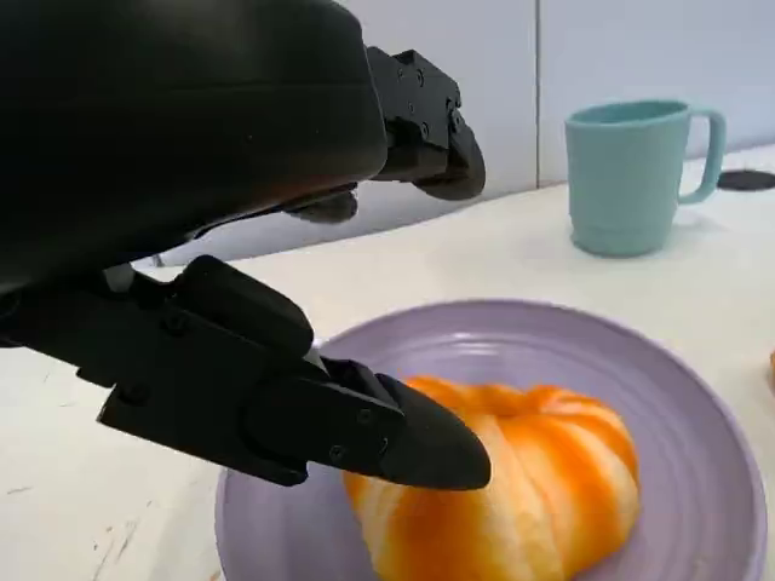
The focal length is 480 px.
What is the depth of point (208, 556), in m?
0.194
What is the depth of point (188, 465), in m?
0.240
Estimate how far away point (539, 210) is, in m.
0.437
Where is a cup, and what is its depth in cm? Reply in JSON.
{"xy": [625, 145], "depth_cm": 29.6}
